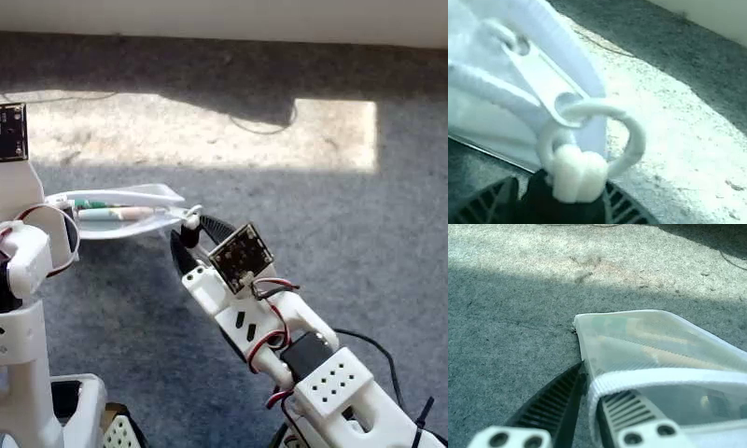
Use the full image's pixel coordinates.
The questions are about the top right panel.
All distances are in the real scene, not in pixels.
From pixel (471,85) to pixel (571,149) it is 2.9 cm.
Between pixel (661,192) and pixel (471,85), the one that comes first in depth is pixel (471,85).
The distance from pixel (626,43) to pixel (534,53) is 33.1 cm.
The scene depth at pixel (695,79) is 41.3 cm.
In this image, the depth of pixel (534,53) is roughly 11.4 cm.
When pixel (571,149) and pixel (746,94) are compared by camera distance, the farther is pixel (746,94).
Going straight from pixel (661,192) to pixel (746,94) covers 15.2 cm.
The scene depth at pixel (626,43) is 43.8 cm.
